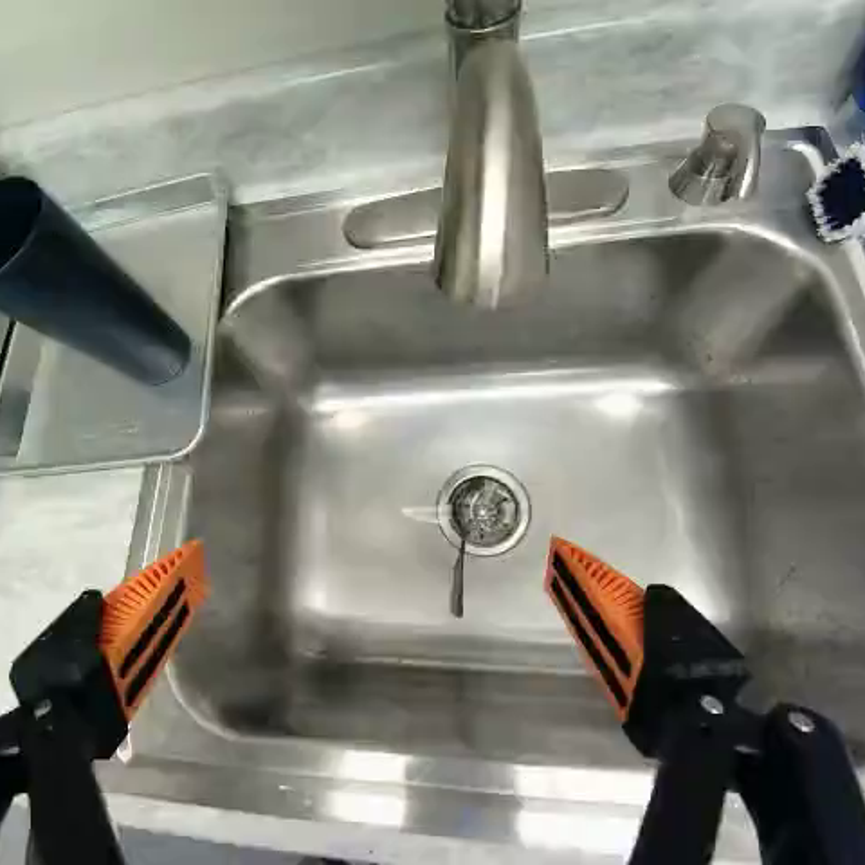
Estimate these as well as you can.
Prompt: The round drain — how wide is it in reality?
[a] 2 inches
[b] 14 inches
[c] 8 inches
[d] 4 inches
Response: [d]

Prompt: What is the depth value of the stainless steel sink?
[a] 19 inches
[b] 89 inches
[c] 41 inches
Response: [a]

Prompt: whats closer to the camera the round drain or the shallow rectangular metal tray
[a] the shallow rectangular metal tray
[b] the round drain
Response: [a]

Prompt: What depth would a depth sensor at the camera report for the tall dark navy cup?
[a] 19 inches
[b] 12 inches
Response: [b]

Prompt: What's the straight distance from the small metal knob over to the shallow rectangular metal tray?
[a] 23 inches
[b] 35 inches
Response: [a]

